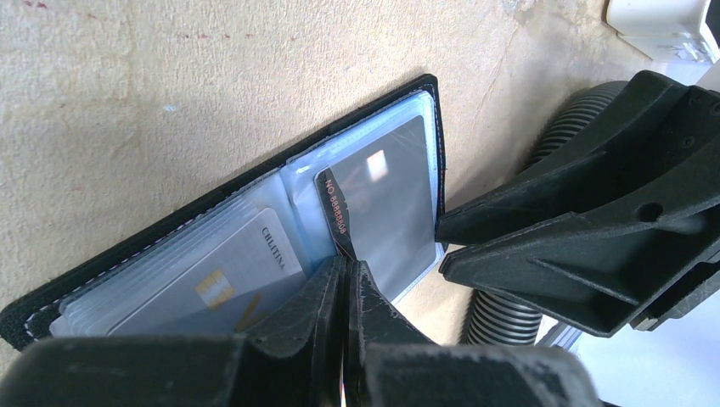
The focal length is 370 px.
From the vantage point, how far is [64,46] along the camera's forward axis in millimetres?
77

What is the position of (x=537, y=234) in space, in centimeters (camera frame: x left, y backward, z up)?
(-7.3, -15.5, -1.2)

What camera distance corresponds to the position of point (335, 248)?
0.468 feet

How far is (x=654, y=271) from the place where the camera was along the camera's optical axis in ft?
0.492

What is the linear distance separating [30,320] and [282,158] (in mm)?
76

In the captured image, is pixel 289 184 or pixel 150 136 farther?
pixel 289 184

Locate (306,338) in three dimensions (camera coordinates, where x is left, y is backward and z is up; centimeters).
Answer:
(1.1, -7.0, -2.6)

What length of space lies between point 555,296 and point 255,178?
0.146m

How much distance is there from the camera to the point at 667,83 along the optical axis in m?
0.156

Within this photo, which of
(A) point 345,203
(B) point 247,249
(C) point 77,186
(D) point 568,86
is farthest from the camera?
(D) point 568,86

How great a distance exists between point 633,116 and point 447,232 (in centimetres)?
9.8

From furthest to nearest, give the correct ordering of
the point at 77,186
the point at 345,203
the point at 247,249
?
the point at 345,203
the point at 247,249
the point at 77,186

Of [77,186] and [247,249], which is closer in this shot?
[77,186]

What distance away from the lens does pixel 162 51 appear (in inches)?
3.53

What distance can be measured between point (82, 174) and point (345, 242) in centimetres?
8.7

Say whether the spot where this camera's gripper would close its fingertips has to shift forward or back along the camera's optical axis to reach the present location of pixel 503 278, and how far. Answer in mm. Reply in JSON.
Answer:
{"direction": "forward", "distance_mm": 19}

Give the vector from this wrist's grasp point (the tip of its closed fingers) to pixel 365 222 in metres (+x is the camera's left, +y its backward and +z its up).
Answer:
(-0.008, -0.002, 0.017)

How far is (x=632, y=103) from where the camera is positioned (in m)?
0.165

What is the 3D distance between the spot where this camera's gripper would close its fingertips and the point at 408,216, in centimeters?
3.9

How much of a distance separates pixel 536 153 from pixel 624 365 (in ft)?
2.081

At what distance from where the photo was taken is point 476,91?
192 millimetres

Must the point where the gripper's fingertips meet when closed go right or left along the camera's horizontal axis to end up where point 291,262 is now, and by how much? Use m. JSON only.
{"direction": "left", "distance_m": 0.018}

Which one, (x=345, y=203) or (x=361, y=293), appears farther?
(x=345, y=203)

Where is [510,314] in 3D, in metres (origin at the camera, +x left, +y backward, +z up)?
(-0.096, -0.240, -0.072)

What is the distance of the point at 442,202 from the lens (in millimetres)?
195

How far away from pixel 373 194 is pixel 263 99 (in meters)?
0.057

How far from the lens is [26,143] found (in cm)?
7.8
